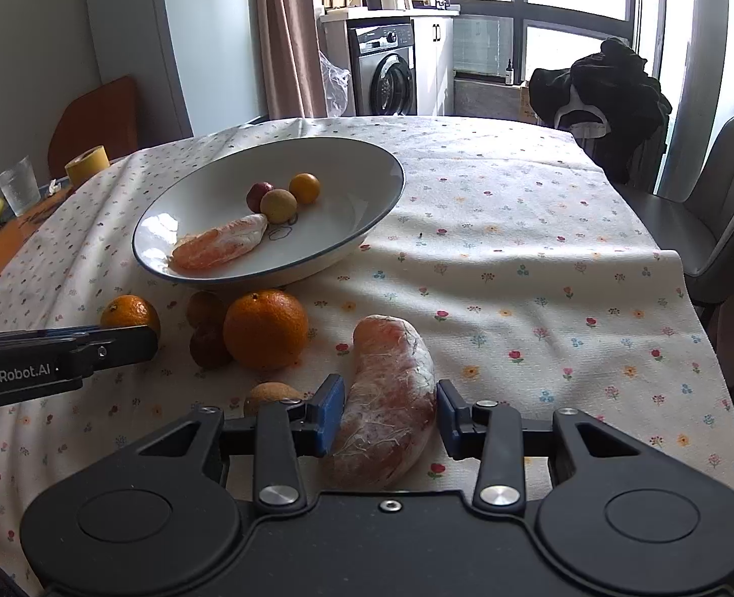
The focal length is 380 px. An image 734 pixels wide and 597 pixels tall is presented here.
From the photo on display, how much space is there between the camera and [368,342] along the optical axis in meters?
0.15

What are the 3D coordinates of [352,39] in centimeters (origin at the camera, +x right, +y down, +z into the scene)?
(-8.0, -110.9, 134.3)

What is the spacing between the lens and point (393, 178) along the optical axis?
25.5cm

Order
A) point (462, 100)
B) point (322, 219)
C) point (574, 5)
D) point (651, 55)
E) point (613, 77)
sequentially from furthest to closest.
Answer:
point (462, 100) > point (574, 5) > point (651, 55) > point (613, 77) > point (322, 219)

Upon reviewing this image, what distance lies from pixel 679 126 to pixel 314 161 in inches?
45.37

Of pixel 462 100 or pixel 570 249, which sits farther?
pixel 462 100

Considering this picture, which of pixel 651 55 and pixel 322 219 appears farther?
pixel 651 55

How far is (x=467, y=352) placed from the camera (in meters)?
0.18

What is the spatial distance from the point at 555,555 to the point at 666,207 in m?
1.17

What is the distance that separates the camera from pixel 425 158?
1.191 feet

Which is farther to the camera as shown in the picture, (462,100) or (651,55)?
(462,100)

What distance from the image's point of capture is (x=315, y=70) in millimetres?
1163

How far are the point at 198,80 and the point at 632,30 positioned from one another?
98.58 inches

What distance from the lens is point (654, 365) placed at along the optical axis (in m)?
0.16

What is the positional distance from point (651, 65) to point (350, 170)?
6.200 ft

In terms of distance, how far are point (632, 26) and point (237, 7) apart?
2332 millimetres

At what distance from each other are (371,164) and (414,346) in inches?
7.42

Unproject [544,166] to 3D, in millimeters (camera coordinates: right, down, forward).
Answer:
(177, -133, 332)

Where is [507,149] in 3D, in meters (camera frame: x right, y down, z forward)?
(0.150, -0.161, 0.365)

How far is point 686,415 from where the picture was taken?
13.3 cm

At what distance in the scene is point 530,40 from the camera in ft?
6.56

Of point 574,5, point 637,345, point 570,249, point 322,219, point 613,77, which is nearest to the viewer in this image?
point 637,345

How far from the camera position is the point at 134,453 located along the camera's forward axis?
0.209 feet
